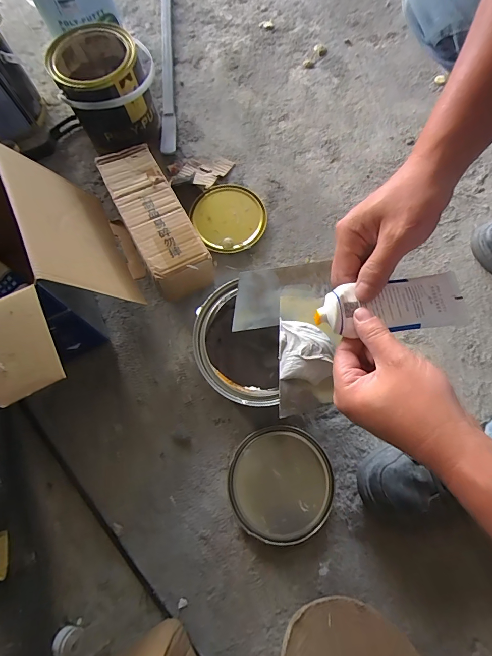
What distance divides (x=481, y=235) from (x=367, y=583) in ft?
1.869

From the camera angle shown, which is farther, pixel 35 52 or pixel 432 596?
pixel 35 52

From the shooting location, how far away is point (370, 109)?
71.8 centimetres

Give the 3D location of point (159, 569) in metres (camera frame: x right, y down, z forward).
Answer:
(-0.115, 0.323, 0.480)

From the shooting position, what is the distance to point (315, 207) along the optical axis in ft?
2.095

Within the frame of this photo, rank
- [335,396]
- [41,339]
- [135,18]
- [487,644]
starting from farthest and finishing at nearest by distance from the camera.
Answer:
[135,18] > [487,644] > [41,339] > [335,396]

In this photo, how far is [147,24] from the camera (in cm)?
84.0

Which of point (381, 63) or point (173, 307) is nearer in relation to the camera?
point (173, 307)

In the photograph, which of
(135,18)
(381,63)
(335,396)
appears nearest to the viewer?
(335,396)

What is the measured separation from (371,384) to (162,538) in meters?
0.399

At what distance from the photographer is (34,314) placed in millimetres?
369

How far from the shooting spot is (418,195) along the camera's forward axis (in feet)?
0.870

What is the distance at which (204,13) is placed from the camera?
2.778 feet

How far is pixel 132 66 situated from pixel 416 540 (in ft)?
2.853

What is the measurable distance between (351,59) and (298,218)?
0.472m

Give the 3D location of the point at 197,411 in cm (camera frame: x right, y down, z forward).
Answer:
(-7.5, 13.0, 54.3)

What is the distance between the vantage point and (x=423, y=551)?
1.575 feet

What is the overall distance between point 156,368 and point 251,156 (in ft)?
1.542

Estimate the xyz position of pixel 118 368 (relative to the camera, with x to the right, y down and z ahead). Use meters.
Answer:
(-0.204, 0.064, 0.563)

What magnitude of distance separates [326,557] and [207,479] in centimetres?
19.4

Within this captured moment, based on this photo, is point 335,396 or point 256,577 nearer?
point 335,396

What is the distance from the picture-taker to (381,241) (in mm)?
276

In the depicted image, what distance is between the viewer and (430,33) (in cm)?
38.8
